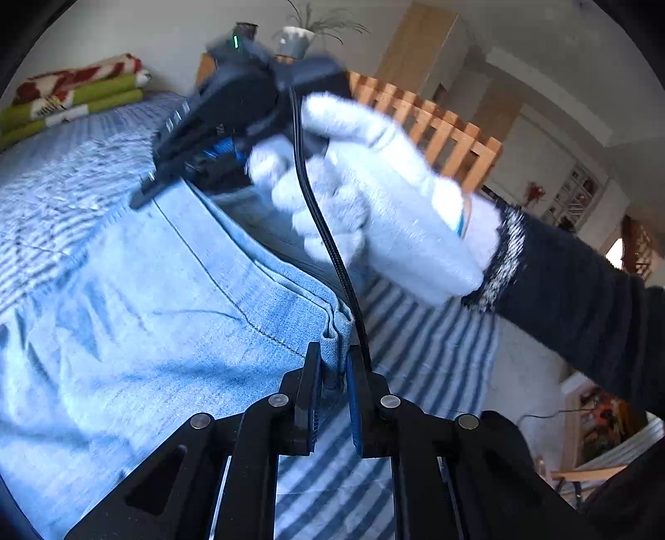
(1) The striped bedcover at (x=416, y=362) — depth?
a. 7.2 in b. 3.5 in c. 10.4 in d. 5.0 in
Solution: c
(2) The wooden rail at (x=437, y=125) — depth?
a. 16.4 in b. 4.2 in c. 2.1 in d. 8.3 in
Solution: a
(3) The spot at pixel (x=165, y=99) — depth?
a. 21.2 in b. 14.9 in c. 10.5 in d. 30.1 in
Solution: d
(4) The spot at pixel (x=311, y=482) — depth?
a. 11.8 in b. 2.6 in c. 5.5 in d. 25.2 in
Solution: c
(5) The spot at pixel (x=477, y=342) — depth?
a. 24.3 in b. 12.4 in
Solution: b
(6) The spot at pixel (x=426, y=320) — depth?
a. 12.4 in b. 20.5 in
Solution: a
